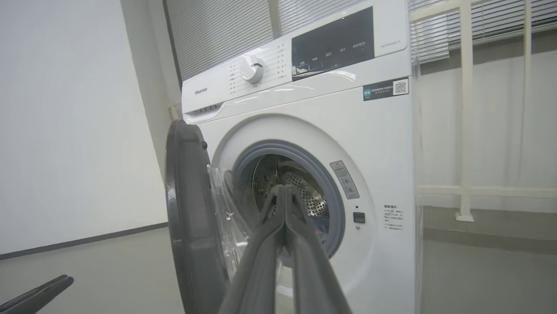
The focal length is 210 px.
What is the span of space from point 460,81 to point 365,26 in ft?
3.66

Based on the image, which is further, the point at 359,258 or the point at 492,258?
the point at 492,258

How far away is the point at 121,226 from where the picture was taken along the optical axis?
1.77m

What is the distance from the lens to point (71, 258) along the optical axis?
4.926 feet

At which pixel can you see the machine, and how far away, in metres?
(370, 144), 0.363 metres

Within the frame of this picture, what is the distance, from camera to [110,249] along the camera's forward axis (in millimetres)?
1564

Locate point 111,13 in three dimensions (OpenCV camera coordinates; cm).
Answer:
(-108.3, -104.3, 133.6)

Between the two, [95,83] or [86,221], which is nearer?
[95,83]

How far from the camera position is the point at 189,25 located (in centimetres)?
210.1

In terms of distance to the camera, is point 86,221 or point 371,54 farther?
point 86,221

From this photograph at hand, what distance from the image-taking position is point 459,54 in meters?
1.04

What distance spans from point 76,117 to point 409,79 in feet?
6.95

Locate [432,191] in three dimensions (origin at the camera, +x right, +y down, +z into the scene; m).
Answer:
(0.865, 0.099, 1.172)

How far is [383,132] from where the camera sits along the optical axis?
0.35 meters

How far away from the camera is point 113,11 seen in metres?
1.33

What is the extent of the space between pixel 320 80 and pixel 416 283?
40.6cm

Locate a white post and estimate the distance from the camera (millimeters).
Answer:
(465, 131), 1010 millimeters

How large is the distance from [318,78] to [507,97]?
3.899ft

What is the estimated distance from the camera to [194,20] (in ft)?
6.75
